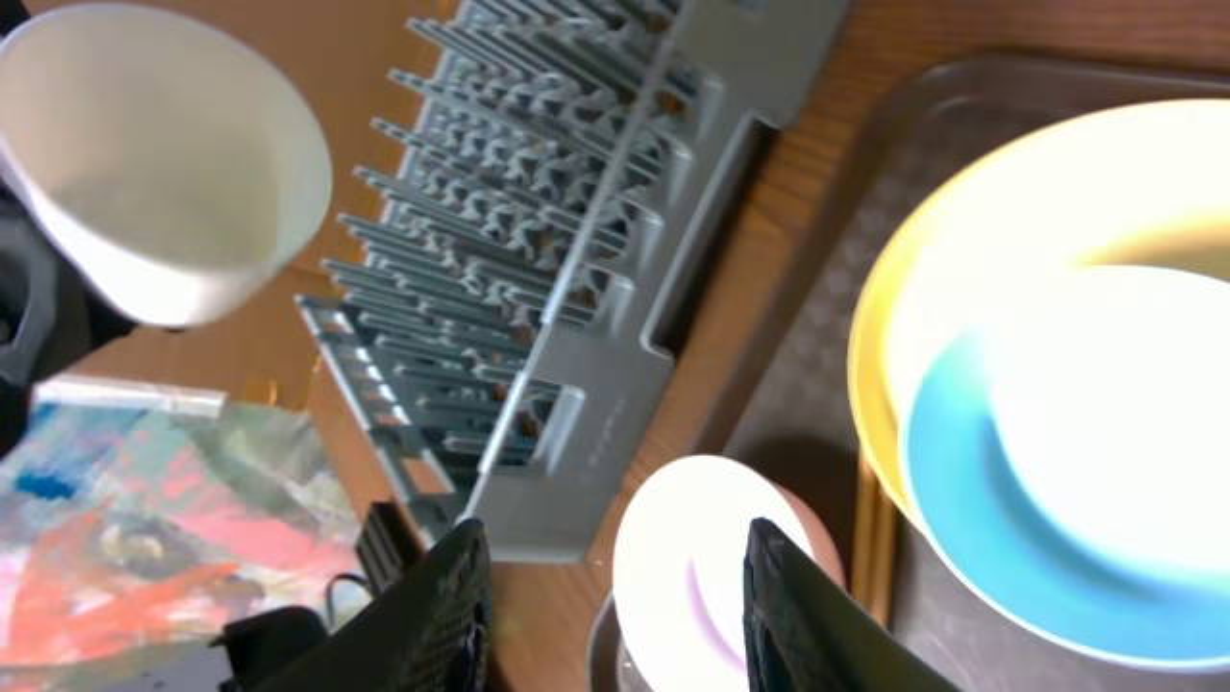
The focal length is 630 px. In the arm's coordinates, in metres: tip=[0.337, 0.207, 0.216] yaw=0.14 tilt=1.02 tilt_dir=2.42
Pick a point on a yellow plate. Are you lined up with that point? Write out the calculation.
Yellow plate: at (1104, 191)
Spot straight below the gripper: (1014, 542)
Gap right in the image ≈ 0.047 m
Gap up in the image ≈ 0.128 m
Image right, in the arm's axes = (cos(yaw), sin(yaw)) = (cos(0.14), sin(0.14)) = (0.990, 0.140)
Image up, in the arm's axes = (-sin(yaw), cos(yaw)) = (-0.140, 0.990)
Move = gap right × image right + gap up × image up = 0.047 × (0.990, 0.140) + 0.128 × (-0.140, 0.990) = (0.029, 0.133) m
New position = tip + move = (0.337, 0.207) + (0.029, 0.133) = (0.366, 0.340) m
Distance to move = √(0.029² + 0.133²) = 0.136 m
Lined up (within 0.02 m)? 0.136 ≥ 0.02, so no
